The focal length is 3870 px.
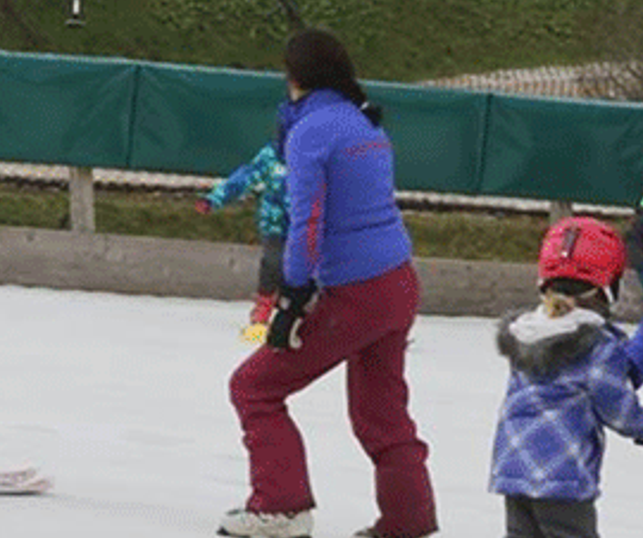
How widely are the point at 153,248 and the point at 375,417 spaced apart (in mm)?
10503

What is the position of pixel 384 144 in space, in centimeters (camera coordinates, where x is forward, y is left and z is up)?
(1385, -23, 45)

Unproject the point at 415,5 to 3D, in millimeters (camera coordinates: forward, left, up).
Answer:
(39761, -967, 2706)

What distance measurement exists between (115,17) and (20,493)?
2330 centimetres

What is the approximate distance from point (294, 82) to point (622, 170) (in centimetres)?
1223

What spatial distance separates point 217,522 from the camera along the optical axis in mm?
14777

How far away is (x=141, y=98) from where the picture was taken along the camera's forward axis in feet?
83.7

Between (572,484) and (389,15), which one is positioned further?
(389,15)

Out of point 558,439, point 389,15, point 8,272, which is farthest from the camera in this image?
point 389,15

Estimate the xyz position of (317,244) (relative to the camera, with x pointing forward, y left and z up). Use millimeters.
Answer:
(13664, 13, 88)

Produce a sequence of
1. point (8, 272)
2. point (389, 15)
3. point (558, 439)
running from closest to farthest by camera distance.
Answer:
point (558, 439) → point (8, 272) → point (389, 15)

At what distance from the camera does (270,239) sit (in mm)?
21066

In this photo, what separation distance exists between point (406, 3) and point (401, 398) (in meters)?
25.9

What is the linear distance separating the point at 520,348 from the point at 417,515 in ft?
9.28

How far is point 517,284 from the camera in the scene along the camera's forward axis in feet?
80.8

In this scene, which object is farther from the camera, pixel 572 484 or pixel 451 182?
pixel 451 182

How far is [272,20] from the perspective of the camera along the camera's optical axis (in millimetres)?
38896

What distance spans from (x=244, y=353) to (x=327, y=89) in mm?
7672

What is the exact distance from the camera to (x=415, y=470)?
14.2 m

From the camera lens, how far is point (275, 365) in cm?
1392

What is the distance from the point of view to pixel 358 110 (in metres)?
13.9

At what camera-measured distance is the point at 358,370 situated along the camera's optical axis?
13969 mm
